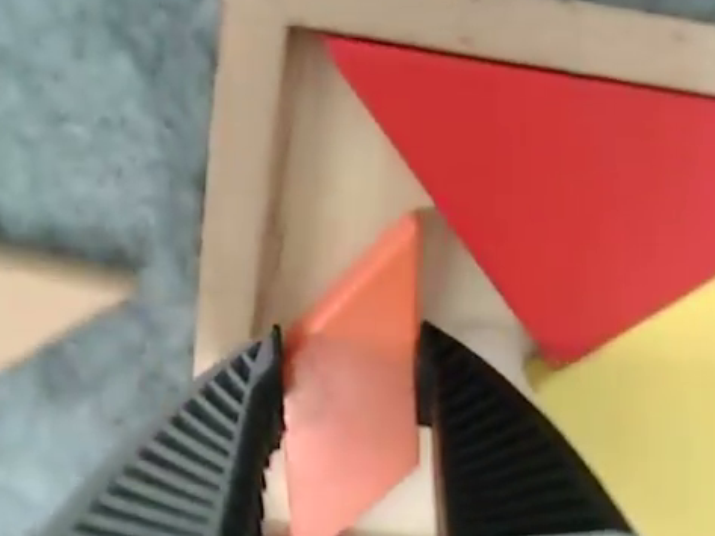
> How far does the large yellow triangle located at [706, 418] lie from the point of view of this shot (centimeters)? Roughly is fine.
13 centimeters.
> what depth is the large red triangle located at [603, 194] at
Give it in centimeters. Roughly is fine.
11 centimeters.
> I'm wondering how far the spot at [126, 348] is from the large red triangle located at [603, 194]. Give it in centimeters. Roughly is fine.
9 centimeters.
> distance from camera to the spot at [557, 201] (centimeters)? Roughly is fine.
11 centimeters.
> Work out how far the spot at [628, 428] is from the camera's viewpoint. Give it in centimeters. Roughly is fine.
13 centimeters.
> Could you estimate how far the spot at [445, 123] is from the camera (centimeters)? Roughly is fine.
11 centimeters.
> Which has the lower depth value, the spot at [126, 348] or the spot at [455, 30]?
The spot at [455, 30].
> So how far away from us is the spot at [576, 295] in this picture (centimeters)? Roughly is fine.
12 centimeters.
